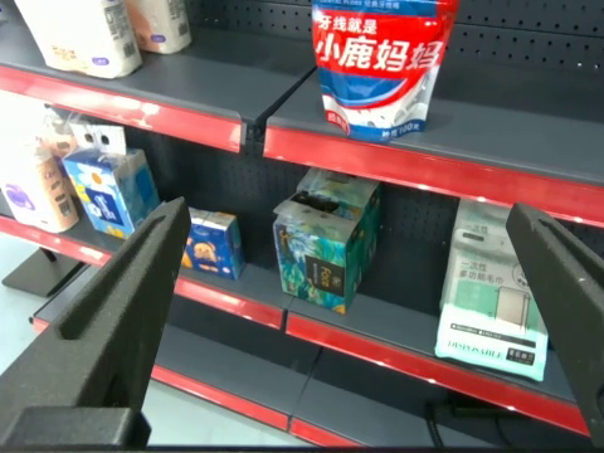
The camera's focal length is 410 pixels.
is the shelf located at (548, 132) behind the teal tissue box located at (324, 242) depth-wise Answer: nope
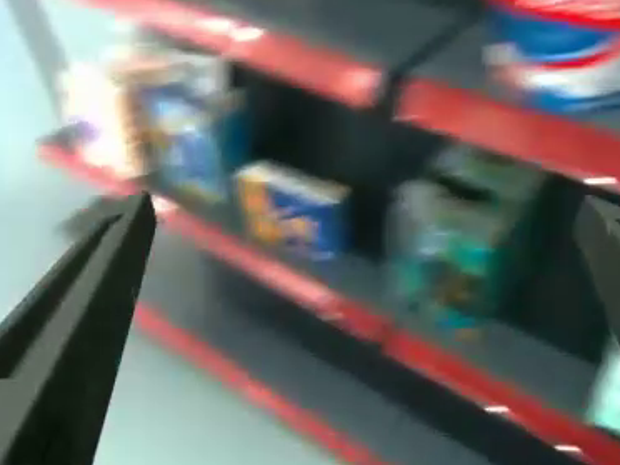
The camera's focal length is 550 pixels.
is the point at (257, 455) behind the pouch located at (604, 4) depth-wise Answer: yep
